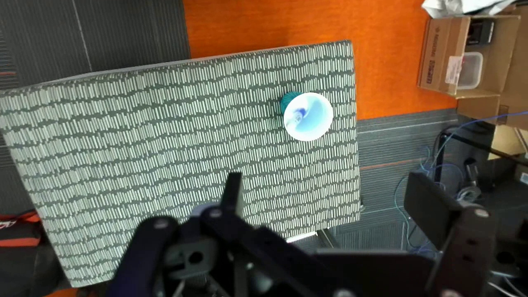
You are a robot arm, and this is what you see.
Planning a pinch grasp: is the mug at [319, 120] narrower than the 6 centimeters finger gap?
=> nope
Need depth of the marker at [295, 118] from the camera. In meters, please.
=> 0.623 meters
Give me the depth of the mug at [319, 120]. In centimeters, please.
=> 60.3 centimeters
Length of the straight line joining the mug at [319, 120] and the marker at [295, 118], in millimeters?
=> 50 millimeters
